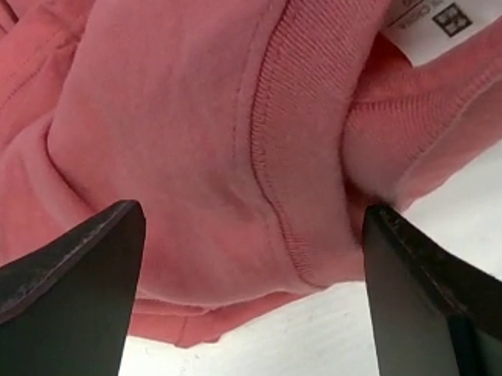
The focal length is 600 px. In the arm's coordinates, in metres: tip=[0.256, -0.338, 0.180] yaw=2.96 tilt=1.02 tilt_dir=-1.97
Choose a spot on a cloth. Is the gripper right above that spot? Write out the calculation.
Cloth: at (129, 0)
Spot straight below the gripper: (249, 215)
Error right in the picture ≈ -0.030 m
Error up in the picture ≈ 0.056 m
Picture right, in the arm's axes = (cos(yaw), sin(yaw)) = (cos(2.96), sin(2.96)) = (-0.984, 0.181)
Picture up, in the arm's axes = (-sin(yaw), cos(yaw)) = (-0.181, -0.984)
Move = error right × picture right + error up × picture up = -0.030 × (-0.984, 0.181) + 0.056 × (-0.181, -0.984) = (0.019, -0.061) m
Target = tip + move = (0.256, -0.338) + (0.019, -0.061) = (0.275, -0.399) m
Distance to move = √(0.019² + (-0.061)²) = 0.064 m
Lined up (within 0.02 m)? 0.064 ≥ 0.02, so no
